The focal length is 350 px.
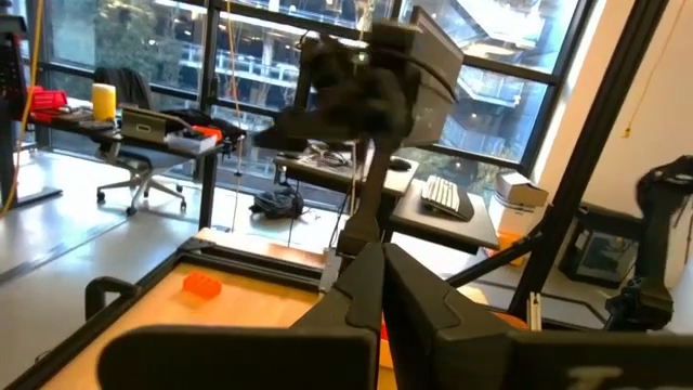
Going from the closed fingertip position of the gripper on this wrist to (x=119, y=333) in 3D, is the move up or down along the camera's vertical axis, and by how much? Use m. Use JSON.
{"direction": "down", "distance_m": 0.192}

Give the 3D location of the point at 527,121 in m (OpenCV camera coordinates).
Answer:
(1.774, -0.761, 3.464)

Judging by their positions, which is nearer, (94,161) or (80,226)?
(80,226)

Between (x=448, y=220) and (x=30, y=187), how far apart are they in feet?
10.976

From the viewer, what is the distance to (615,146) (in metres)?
2.871

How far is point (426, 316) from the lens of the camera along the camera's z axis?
0.062 meters

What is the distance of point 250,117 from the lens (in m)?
3.549

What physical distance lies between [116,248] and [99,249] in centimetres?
9.4

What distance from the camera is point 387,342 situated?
0.567m

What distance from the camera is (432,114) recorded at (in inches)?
49.97

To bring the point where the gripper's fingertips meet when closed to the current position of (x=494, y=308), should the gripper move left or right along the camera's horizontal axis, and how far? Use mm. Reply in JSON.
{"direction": "right", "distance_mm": 304}

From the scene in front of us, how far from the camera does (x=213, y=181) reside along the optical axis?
92.32 inches

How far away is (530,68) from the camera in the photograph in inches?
132.31

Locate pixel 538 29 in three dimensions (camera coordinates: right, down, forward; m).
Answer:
(1.782, -1.588, 3.267)

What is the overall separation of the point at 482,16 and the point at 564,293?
2619mm

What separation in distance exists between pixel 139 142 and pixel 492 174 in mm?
3109

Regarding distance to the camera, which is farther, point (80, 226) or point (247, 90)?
point (247, 90)

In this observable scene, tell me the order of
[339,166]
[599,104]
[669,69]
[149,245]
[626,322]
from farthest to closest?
[669,69] > [149,245] > [339,166] > [626,322] > [599,104]

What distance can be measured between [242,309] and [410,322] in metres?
0.654

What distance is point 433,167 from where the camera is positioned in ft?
11.811

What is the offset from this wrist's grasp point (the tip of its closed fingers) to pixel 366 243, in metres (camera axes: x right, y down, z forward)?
(0.024, 0.073, 0.609)

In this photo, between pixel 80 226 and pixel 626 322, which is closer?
pixel 626 322

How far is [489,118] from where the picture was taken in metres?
3.479

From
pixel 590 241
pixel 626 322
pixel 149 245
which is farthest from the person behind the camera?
pixel 590 241

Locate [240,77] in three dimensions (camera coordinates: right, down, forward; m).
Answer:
(-1.078, -1.196, 3.454)

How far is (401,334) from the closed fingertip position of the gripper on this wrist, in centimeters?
3.3

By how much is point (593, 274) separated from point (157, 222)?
3876 millimetres
